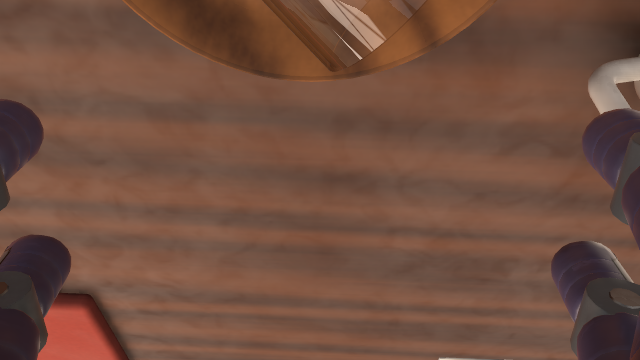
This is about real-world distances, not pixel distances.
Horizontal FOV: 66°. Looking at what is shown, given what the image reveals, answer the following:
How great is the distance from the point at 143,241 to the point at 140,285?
64mm

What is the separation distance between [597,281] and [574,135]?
0.579 feet

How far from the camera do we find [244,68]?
21.5cm

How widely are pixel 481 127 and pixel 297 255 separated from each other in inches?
6.75

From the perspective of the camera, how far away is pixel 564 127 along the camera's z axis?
11.31 inches

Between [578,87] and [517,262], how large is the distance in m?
0.161

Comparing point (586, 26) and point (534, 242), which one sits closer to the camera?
point (586, 26)

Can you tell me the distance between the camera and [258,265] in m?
0.396

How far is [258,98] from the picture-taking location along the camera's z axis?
0.280 m

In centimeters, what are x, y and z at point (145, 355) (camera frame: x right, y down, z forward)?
(-18.2, 18.3, 51.8)

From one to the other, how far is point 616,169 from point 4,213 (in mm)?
384

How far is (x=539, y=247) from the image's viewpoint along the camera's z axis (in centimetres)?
36.8

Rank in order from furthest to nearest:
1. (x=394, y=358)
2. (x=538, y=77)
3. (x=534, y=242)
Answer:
(x=394, y=358) > (x=534, y=242) > (x=538, y=77)

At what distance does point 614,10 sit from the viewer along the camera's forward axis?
0.776 ft

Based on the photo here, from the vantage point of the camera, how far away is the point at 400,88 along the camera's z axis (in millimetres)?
272

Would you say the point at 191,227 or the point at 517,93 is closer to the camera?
the point at 517,93

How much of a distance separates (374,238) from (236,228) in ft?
0.333

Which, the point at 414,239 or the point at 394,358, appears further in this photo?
the point at 394,358

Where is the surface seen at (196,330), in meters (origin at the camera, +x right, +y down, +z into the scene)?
(-0.118, 0.144, 0.476)

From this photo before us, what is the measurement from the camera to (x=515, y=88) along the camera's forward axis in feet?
0.884

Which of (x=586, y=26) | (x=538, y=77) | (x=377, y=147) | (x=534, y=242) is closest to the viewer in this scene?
(x=586, y=26)

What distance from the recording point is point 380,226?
0.356m

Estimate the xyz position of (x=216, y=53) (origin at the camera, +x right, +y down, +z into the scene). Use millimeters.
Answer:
(-44, -54, 213)
